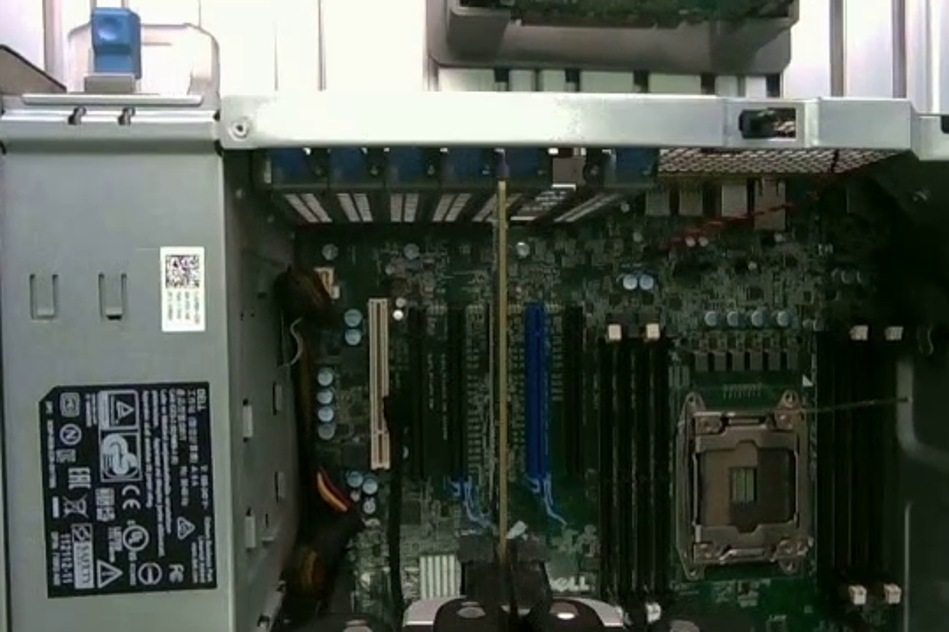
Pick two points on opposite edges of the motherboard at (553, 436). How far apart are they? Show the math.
Actual size ≈ 31.9 cm
Edge pixels: (316, 436), (893, 436)
Apparent size = 893 − 316 = 577 px
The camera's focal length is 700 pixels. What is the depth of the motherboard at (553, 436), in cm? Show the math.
Depth = focal length × actual size ÷ apparent size = 700 × 31.9 ÷ 577 = 38.7 cm
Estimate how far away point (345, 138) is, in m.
0.21
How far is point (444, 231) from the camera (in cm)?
36.3
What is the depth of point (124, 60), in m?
0.21
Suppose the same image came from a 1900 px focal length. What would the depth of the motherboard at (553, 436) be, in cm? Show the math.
Depth = focal length × actual size ÷ apparent size = 1900 × 31.9 ÷ 577 = 105.0 cm
